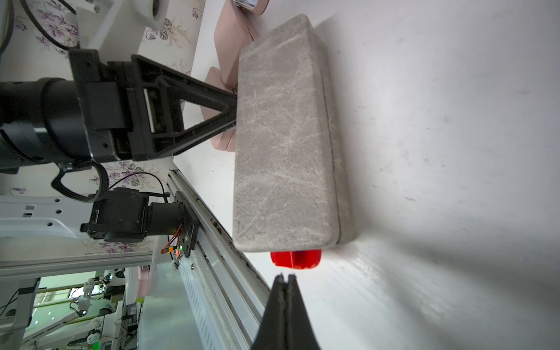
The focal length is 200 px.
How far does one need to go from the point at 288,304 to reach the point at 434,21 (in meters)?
0.149

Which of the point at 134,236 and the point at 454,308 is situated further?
the point at 134,236

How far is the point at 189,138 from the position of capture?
0.508 feet

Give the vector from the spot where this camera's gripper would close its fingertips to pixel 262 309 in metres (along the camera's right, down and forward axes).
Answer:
(-0.017, 0.066, 0.086)

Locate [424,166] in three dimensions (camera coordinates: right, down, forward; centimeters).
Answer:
(7.4, -0.4, 10.0)

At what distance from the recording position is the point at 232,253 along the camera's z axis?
0.249 metres

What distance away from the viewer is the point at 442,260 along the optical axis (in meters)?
0.092

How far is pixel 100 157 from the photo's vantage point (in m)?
0.128

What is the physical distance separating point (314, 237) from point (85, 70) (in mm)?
166

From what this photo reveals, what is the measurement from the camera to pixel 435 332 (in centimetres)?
9.1

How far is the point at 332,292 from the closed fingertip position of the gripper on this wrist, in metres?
0.057

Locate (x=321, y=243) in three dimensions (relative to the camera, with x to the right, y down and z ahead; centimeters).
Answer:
(2.1, 3.3, 10.0)

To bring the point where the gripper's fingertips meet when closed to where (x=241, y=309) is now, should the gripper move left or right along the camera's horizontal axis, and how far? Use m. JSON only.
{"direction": "left", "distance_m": 0.043}

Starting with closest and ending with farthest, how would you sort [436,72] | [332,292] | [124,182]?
[436,72] < [332,292] < [124,182]

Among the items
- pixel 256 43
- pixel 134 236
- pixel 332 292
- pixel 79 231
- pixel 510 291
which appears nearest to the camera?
pixel 510 291

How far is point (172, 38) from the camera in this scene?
63.3cm

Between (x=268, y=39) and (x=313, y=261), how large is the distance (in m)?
0.159

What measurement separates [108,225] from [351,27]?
42.0cm

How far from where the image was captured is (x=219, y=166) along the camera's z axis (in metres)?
0.311

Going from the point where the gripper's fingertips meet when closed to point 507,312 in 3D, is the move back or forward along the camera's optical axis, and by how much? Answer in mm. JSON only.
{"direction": "back", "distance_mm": 19}

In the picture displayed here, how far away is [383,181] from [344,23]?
0.119 m

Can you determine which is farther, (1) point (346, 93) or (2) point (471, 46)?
(1) point (346, 93)

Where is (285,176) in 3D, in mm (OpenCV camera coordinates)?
(4, 1, 119)

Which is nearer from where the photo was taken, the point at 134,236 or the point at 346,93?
the point at 346,93

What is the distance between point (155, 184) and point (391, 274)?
2.424 feet

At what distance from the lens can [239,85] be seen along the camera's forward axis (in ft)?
0.537

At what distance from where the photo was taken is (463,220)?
8.8 centimetres
